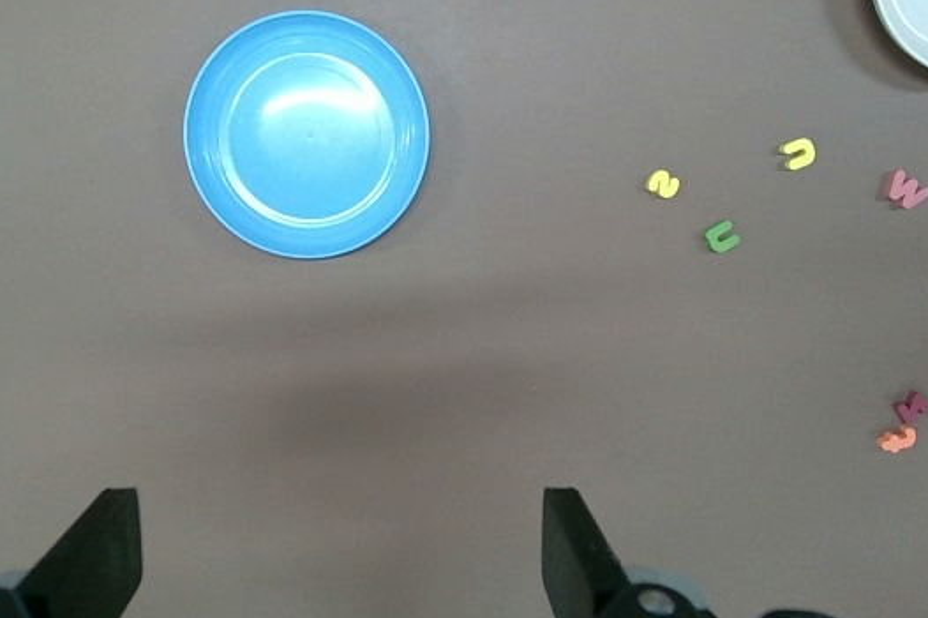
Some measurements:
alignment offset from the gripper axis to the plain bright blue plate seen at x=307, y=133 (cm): 5.6 to the left, 11.8 up
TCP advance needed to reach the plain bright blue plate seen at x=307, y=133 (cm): 41.5
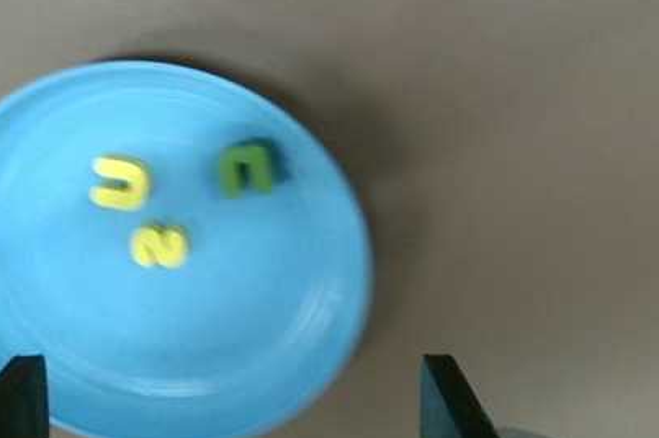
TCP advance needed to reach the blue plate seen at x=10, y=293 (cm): 13.6
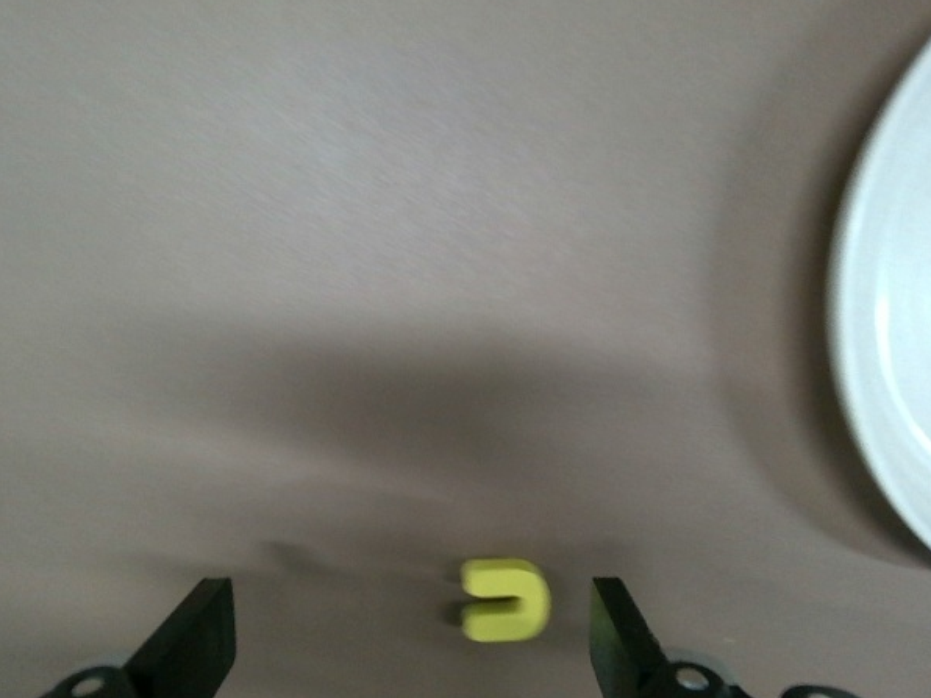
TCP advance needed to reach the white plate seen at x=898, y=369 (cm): 1.8
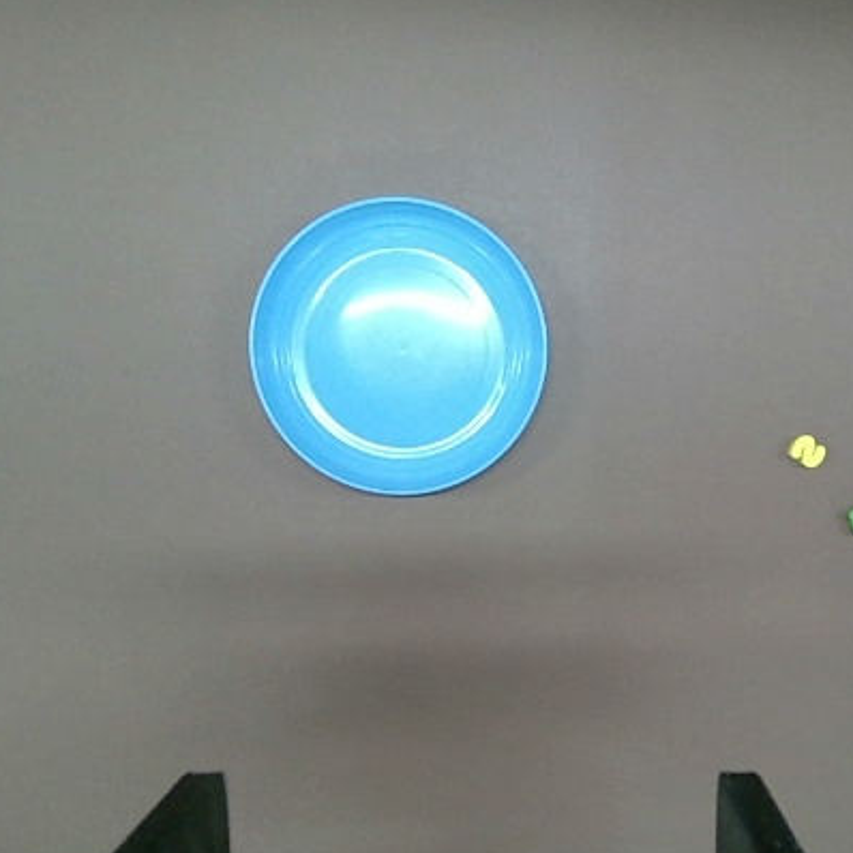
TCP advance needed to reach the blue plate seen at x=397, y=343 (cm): 42.0
